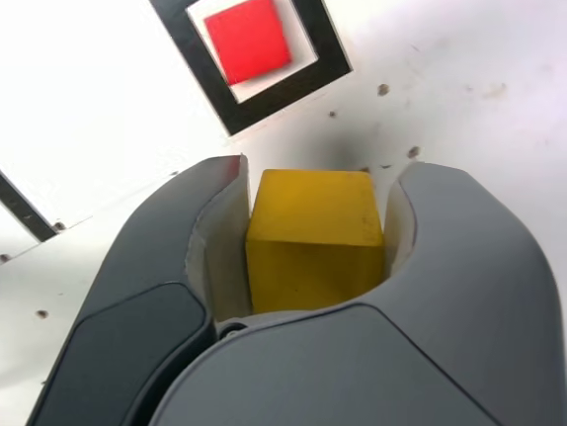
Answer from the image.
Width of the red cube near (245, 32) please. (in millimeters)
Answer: I'd estimate 38 millimeters.
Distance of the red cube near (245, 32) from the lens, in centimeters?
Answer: Maybe 21.6 centimeters.
